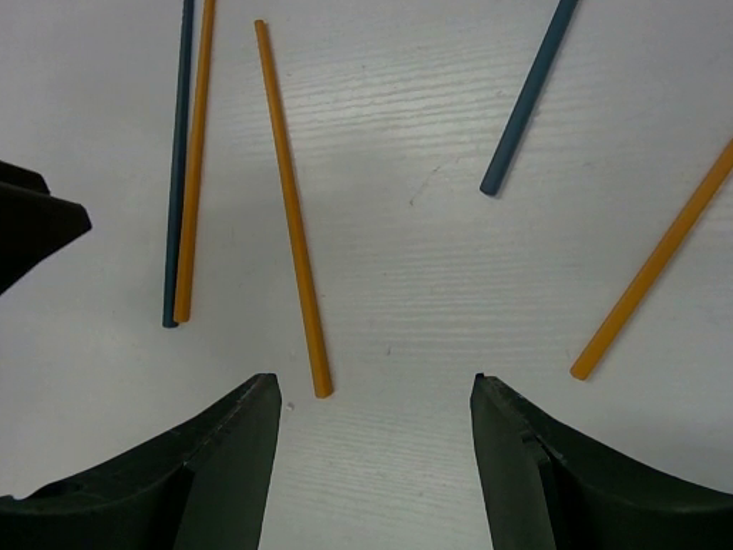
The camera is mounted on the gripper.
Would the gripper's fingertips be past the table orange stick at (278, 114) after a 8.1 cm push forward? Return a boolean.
false
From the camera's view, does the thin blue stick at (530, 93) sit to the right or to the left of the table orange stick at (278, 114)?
right
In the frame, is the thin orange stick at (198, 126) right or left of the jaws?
left
